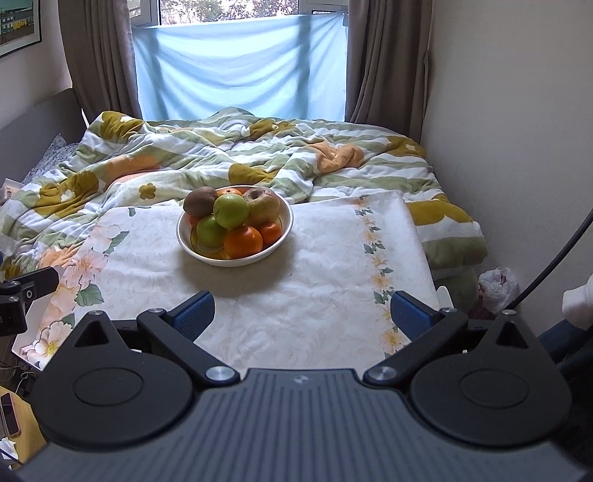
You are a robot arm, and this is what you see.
### Which is the more distant of the spot at (303, 277) and the spot at (372, 133)?
the spot at (372, 133)

### If I'm looking through this camera, how far away is the spot at (119, 69)? Round it.
around 1.14 meters

### Less than 0.56 meters between the lens and the spot at (194, 32)?
no

